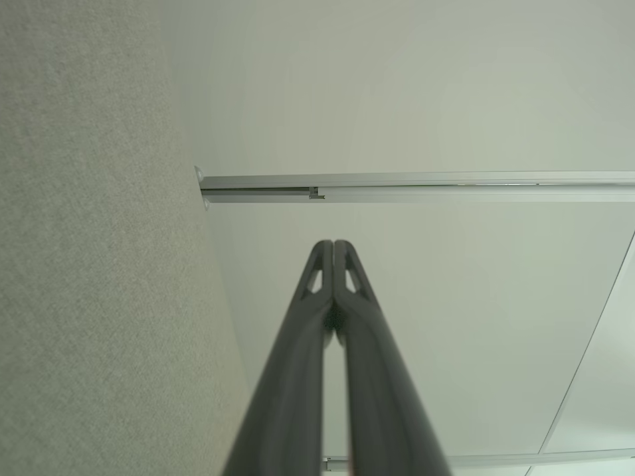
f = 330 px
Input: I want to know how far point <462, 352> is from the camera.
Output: Depth: 95.0 cm.
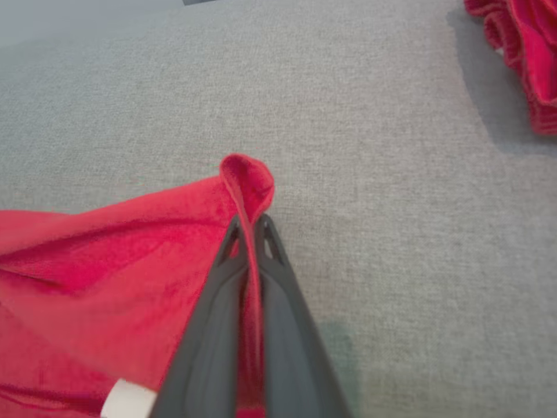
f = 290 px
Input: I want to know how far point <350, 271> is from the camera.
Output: Depth: 13.8 cm.
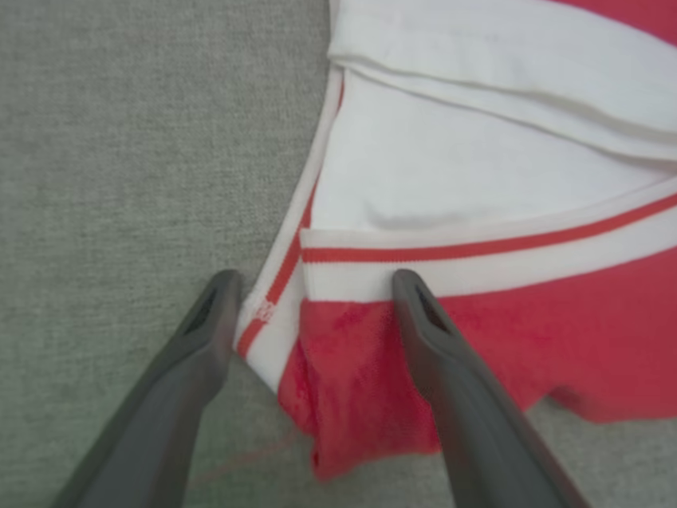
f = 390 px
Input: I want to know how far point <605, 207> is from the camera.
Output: Depth: 11.8 cm.
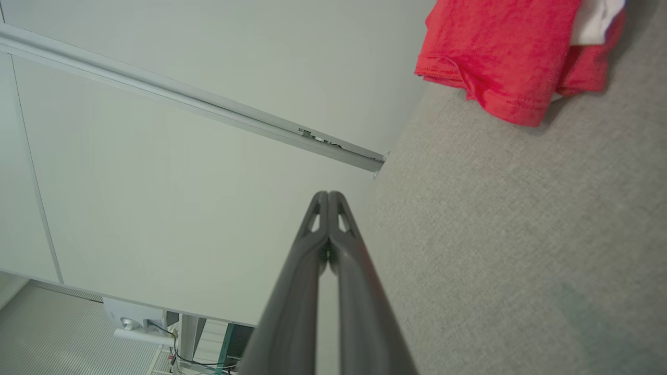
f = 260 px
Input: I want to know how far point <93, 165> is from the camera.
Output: Depth: 78.5 cm.
